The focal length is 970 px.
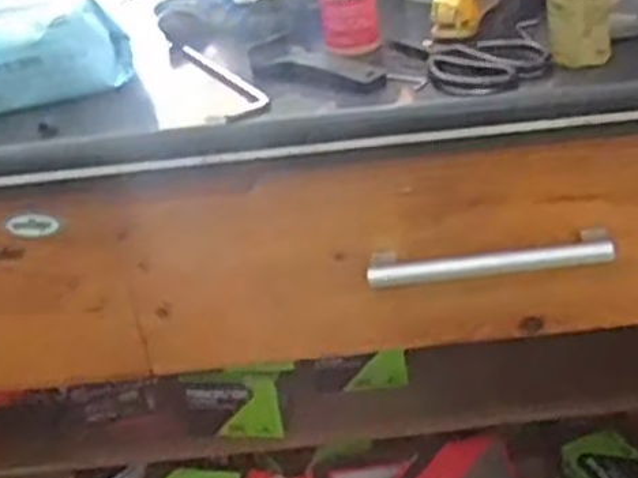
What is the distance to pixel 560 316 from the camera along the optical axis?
0.776 m

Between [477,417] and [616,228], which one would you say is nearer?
[616,228]

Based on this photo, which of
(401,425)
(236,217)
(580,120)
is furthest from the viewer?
(401,425)

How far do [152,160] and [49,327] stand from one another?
0.182 meters

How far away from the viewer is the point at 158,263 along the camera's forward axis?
769 millimetres

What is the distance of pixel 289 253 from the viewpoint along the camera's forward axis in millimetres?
755

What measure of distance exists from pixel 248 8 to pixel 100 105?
175 mm

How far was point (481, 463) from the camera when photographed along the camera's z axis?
125.1cm

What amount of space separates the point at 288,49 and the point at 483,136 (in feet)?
0.587

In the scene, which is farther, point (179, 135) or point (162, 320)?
point (162, 320)

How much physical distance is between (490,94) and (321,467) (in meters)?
0.699

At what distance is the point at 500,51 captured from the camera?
716 mm

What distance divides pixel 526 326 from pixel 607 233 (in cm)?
10.4

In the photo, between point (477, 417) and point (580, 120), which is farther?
point (477, 417)

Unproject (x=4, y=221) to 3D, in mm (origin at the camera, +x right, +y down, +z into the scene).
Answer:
(-230, -15, 766)

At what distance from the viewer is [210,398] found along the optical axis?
112.5 cm

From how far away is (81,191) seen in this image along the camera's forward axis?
2.443ft

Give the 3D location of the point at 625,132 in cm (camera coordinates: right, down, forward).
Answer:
(22.0, -7.6, 67.2)

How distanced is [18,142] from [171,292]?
15.8 cm

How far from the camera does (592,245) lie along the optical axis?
70.1cm

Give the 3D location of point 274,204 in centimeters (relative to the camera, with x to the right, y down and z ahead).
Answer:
(-3.1, -2.6, 73.1)

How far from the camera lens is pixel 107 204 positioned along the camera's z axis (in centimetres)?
74.3

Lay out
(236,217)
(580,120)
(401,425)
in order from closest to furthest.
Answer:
(580,120)
(236,217)
(401,425)
